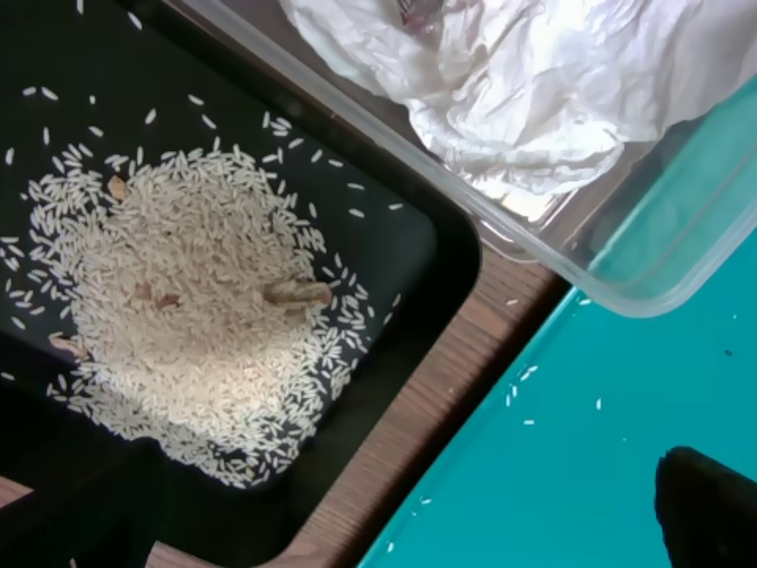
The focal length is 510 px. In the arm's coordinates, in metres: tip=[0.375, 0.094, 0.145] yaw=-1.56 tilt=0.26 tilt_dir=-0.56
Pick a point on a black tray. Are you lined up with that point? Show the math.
Black tray: at (3, 63)
Going straight down, the gripper lands at: (367, 283)
Error right in the image ~ -0.140 m
Error up in the image ~ 0.092 m
Image right, in the arm's axes = (cos(yaw), sin(yaw)) = (cos(-1.56), sin(-1.56)) = (0.011, -1.000)
Image up, in the arm's axes = (-sin(yaw), cos(yaw)) = (1.000, 0.011)
Move = error right * image right + error up * image up = -0.140 * (0.011, -1.000) + 0.092 * (1.000, 0.011) = (0.090, 0.141) m
New position = tip + move = (0.375, 0.094) + (0.090, 0.141) = (0.465, 0.235) m
Length of the move = sqrt(0.090**2 + 0.141**2) = 0.167 m
Lined up (within 0.02 m)? 0.167 >= 0.02, so no
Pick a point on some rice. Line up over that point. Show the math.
Rice: at (193, 316)
Going straight down, the gripper lands at: (367, 283)
Error right in the image ~ -0.079 m
Error up in the image ~ -0.013 m
Image right, in the arm's axes = (cos(yaw), sin(yaw)) = (cos(-1.56), sin(-1.56)) = (0.011, -1.000)
Image up, in the arm's axes = (-sin(yaw), cos(yaw)) = (1.000, 0.011)
Move = error right * image right + error up * image up = -0.079 * (0.011, -1.000) + (-0.013) * (1.000, 0.011) = (-0.014, 0.079) m
New position = tip + move = (0.375, 0.094) + (-0.014, 0.079) = (0.361, 0.173) m
Length of the move = sqrt((-0.014)**2 + 0.079**2) = 0.080 m
Lined up before the move (within 0.02 m)? 0.080 >= 0.02, so no
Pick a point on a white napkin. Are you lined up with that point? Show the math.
White napkin: at (541, 79)
Going straight down, the gripper lands at: (367, 283)
Error right in the image ~ 0.064 m
Error up in the image ~ 0.085 m
Image right, in the arm's axes = (cos(yaw), sin(yaw)) = (cos(-1.56), sin(-1.56)) = (0.011, -1.000)
Image up, in the arm's axes = (-sin(yaw), cos(yaw)) = (1.000, 0.011)
Move = error right * image right + error up * image up = 0.064 * (0.011, -1.000) + 0.085 * (1.000, 0.011) = (0.086, -0.063) m
New position = tip + move = (0.375, 0.094) + (0.086, -0.063) = (0.461, 0.031) m
Length of the move = sqrt(0.086**2 + (-0.063)**2) = 0.107 m
Lined up (within 0.02 m)? 0.107 >= 0.02, so no
